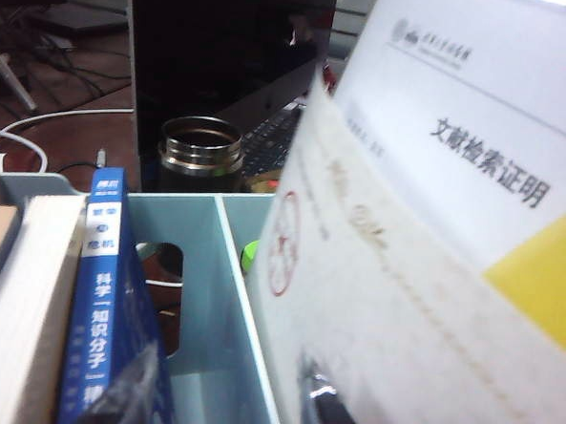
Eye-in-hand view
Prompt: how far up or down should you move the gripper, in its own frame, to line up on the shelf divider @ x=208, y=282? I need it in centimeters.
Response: Down by 11.4 centimetres.

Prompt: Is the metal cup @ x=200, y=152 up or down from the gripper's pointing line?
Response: Down.

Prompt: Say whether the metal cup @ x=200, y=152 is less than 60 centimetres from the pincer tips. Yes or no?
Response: Yes.

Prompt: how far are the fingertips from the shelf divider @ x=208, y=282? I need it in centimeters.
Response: 20.2 centimetres.

